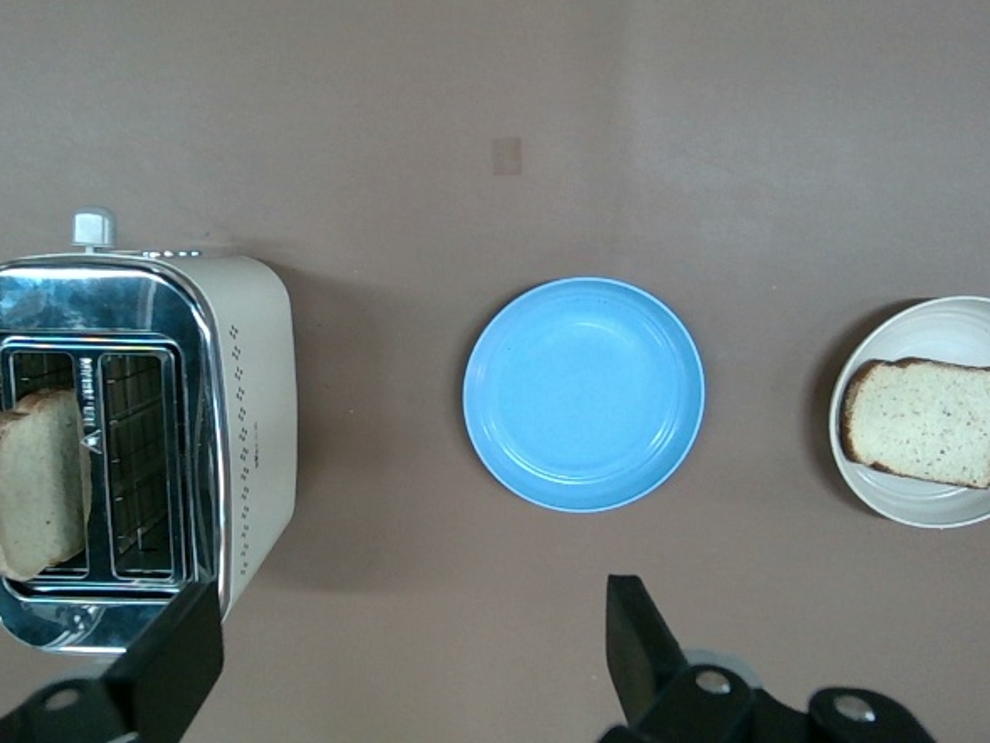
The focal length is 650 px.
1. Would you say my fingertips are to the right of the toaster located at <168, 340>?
Yes
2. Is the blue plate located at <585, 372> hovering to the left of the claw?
No
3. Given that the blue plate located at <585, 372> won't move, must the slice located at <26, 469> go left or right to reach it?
Right
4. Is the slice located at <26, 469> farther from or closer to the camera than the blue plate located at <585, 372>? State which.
Closer
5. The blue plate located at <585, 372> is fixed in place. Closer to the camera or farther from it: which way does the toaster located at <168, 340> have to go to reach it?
Farther
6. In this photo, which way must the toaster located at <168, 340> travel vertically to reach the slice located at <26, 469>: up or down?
Down
